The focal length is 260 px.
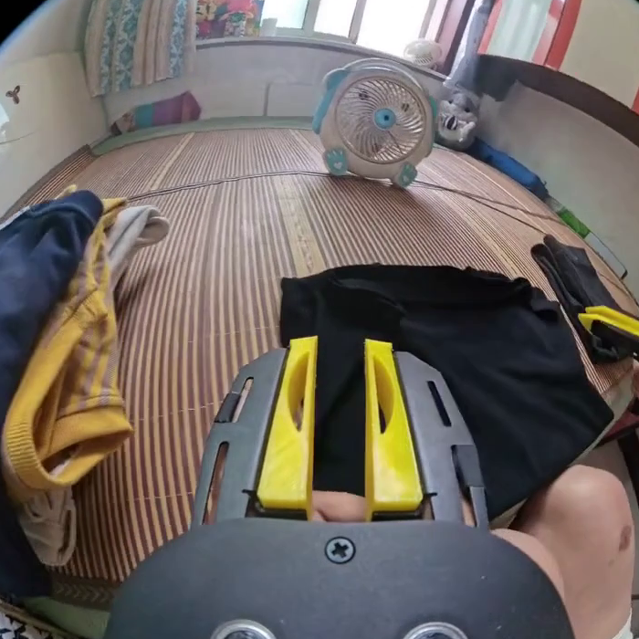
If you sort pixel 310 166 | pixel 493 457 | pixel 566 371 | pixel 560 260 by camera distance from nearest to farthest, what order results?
1. pixel 493 457
2. pixel 566 371
3. pixel 560 260
4. pixel 310 166

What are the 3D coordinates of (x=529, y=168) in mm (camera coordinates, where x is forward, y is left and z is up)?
(1232, -1393, 1115)

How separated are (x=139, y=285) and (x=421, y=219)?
0.586 meters

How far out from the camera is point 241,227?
442 millimetres

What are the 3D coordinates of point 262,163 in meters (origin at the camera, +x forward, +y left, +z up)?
(0.688, 0.174, 0.462)

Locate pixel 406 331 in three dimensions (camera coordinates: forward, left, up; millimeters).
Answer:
(327, -115, -15)

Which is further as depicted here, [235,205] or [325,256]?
[235,205]

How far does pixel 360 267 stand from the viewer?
0.371 meters

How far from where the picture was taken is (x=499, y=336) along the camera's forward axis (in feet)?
1.141

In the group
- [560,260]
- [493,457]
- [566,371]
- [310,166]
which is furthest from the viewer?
[310,166]

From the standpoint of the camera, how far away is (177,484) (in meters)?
0.193

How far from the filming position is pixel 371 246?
447 millimetres

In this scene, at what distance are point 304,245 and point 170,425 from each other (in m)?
0.327

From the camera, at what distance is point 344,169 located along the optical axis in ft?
2.063

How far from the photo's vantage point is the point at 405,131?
1.896 ft

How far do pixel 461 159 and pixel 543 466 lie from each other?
1614 millimetres

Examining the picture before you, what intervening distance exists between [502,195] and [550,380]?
3.241ft

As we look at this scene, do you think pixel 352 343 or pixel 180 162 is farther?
pixel 180 162

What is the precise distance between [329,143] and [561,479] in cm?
84.4

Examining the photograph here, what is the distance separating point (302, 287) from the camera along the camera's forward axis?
1.083 feet

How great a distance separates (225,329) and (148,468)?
0.588 feet

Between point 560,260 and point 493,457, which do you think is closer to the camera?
point 493,457

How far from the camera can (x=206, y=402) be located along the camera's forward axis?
0.802 feet
